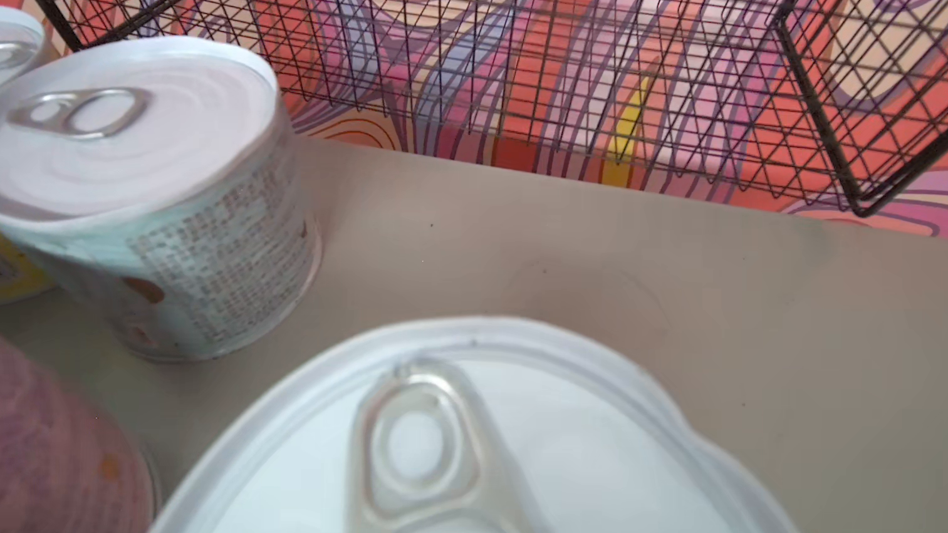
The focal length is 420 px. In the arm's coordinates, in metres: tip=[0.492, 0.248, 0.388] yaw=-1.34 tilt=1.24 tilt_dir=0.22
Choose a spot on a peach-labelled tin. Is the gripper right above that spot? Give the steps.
Peach-labelled tin: pixel (15, 483)
Spot straight below the gripper: (449, 493)
Gap right in the picture ~ -0.070 m
Gap up in the picture ~ -0.010 m, ignoring height (the point only appears above the landing spot because of the viewpoint)
Picture right, in the arm's axes = (cos(yaw), sin(yaw)) = (cos(-1.34), sin(-1.34)) = (0.229, -0.973)
Picture up, in the arm's axes = (-sin(yaw), cos(yaw)) = (0.973, 0.229)
Move = gap right * picture right + gap up * picture up = -0.070 * (0.229, -0.973) + (-0.010) * (0.973, 0.229) = (-0.026, 0.066) m
Target = tip + move = (0.492, 0.248) + (-0.026, 0.066) = (0.466, 0.314) m
Length of the move = sqrt((-0.026)**2 + 0.066**2) = 0.071 m
Lined up (within 0.02 m)? 0.071 >= 0.02, so no
